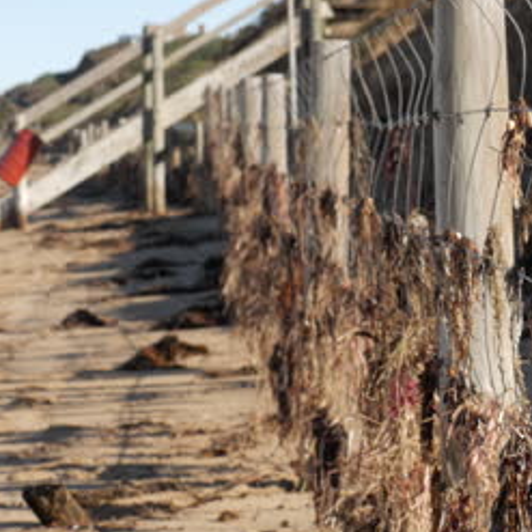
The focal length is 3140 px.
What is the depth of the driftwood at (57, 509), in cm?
1168.7
